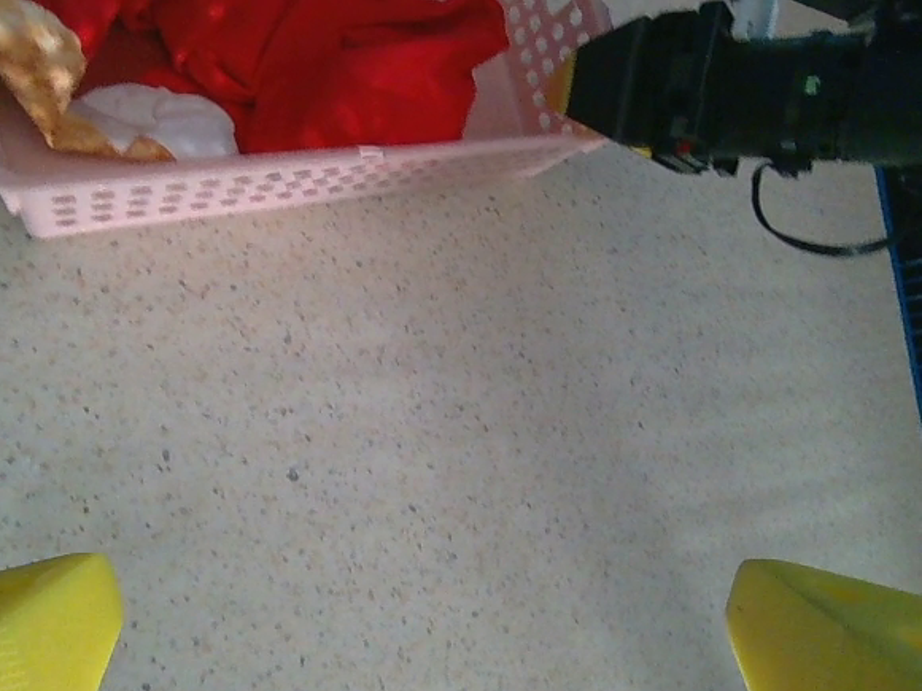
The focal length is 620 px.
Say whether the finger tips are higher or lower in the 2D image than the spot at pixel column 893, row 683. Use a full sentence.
In the 2D image, the finger tips appear higher than the spot at pixel column 893, row 683.
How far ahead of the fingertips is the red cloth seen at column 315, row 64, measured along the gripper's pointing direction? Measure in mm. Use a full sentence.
The forward offset of the red cloth seen at column 315, row 64 from the gripper's fingertips along the gripper's pointing direction is 265 mm.
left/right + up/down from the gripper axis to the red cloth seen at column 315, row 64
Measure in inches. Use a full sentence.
The in-plane displacement from the gripper axis to the red cloth seen at column 315, row 64 amounts to 2.1 in to the left and 2.6 in up.
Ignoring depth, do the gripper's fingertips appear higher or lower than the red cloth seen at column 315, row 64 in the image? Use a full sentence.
In the image, the gripper's fingertips appear lower than the red cloth seen at column 315, row 64.
